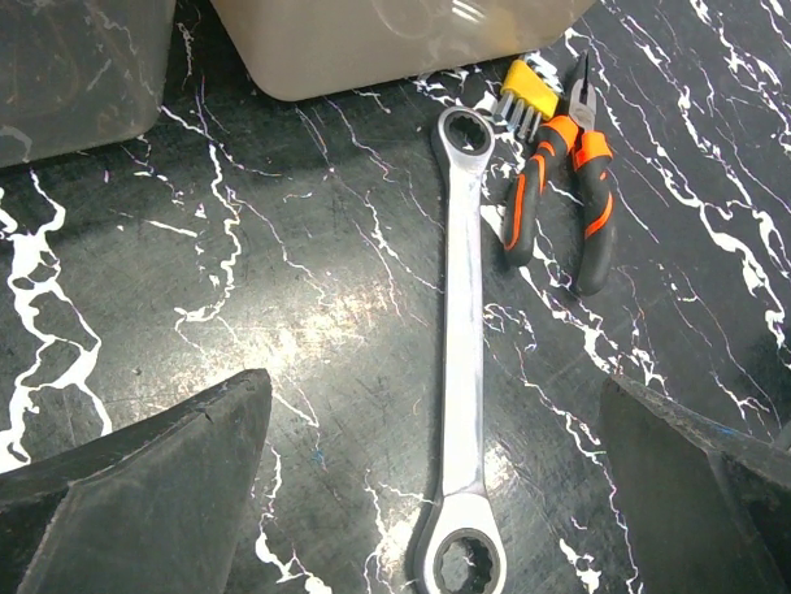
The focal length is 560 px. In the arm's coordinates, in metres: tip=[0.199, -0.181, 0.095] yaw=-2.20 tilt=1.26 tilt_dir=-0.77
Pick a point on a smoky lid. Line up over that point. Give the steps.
Smoky lid: pixel (18, 65)
Going straight down, the gripper lands at: (348, 430)
Offset right in the image ≈ -0.118 m
Offset up in the image ≈ 0.085 m
Image right, in the arm's axes = (cos(yaw), sin(yaw)) = (cos(-2.20), sin(-2.20)) = (-0.589, -0.808)
Image up, in the arm's axes = (-sin(yaw), cos(yaw)) = (0.808, -0.589)
Move = offset right × image right + offset up × image up = -0.118 × (-0.589, -0.808) + 0.085 × (0.808, -0.589) = (0.138, 0.045) m
New position = tip + move = (0.199, -0.181) + (0.138, 0.045) = (0.337, -0.136) m
Distance to move = √(0.138² + 0.045²) = 0.145 m
Lined up to begin with (within 0.02 m)? 0.145 ≥ 0.02, so no
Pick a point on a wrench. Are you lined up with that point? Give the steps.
Wrench: pixel (463, 351)
Going straight down, the gripper lands at: (348, 430)
Offset right in the image ≈ 0.048 m
Offset up in the image ≈ 0.038 m
Image right, in the arm's axes = (cos(yaw), sin(yaw)) = (cos(-2.20), sin(-2.20)) = (-0.589, -0.808)
Image up, in the arm's axes = (-sin(yaw), cos(yaw)) = (0.808, -0.589)
Move = offset right × image right + offset up × image up = 0.048 × (-0.589, -0.808) + 0.038 × (0.808, -0.589) = (0.002, -0.061) m
New position = tip + move = (0.199, -0.181) + (0.002, -0.061) = (0.201, -0.242) m
Distance to move = √(0.002² + (-0.061)²) = 0.061 m
Lined up (within 0.02 m)? 0.061 ≥ 0.02, so no
